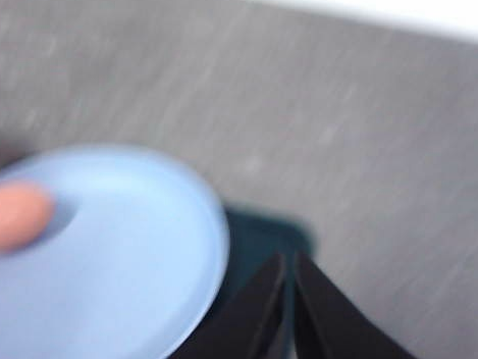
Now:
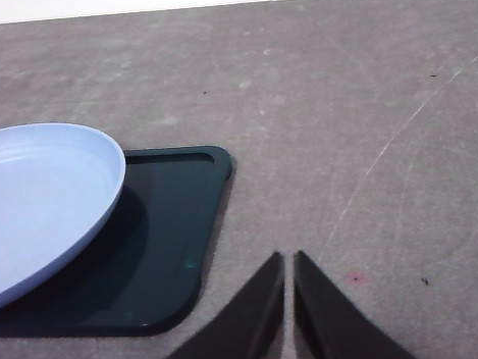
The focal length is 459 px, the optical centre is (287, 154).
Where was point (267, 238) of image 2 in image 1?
hidden
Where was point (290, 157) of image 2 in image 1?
[367, 251]
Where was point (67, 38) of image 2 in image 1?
[150, 7]
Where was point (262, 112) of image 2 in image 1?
[342, 181]
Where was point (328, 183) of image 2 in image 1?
[401, 296]
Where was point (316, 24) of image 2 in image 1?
[401, 70]
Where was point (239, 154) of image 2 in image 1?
[318, 231]
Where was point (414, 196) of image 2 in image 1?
out of view
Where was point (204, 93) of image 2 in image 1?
[287, 135]
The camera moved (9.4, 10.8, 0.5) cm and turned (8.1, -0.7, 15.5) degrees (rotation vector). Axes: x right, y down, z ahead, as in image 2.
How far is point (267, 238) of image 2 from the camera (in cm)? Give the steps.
Match in image 1: hidden, so can't triangulate
Estimated depth ≈ 29.0 cm
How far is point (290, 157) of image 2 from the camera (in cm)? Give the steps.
Match in image 1: (367, 251)
Lens distortion: small
With the camera's turn undone = (367, 251) rotated by (-8.1, 0.7, -15.5) degrees = (409, 294)
Parallax in y = 294 - 157 = 137 px
Pixels from centre = 294 - 154 = 140 px
Depth = (focal length * move down - pixels from centre * move ahead) / parallax = (459 * 10.8 - 140 * 0.5) / 137 = (4957.2 - 70) / 137 = 4887.2 / 137 = 35.7 cm
